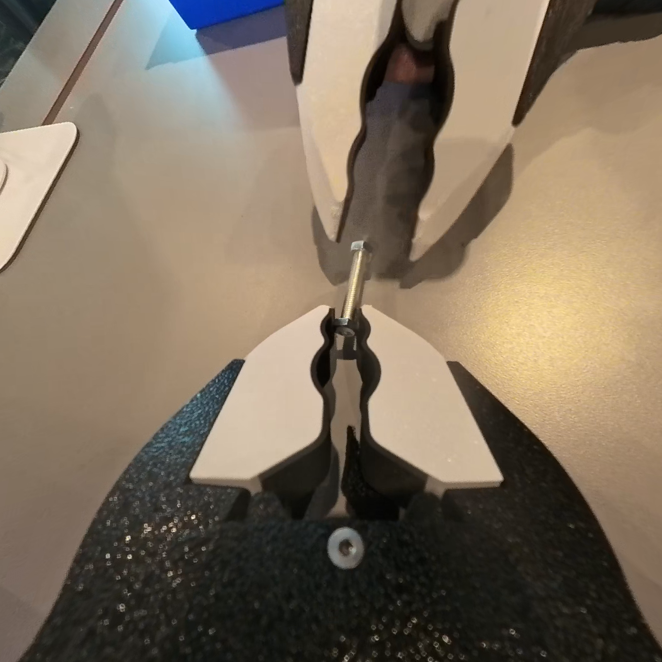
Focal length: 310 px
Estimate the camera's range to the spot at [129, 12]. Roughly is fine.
14 inches
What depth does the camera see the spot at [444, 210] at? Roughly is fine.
5 inches
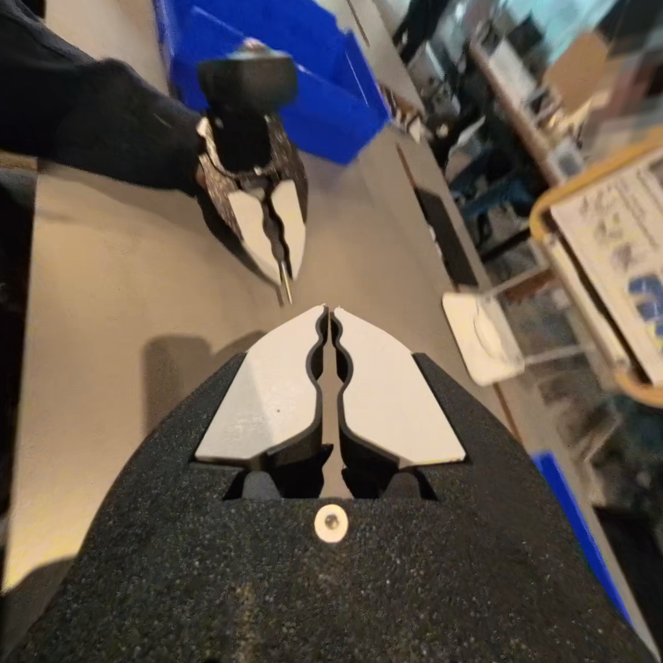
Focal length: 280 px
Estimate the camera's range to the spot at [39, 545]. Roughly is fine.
6 inches
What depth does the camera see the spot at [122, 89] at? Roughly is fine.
9 inches
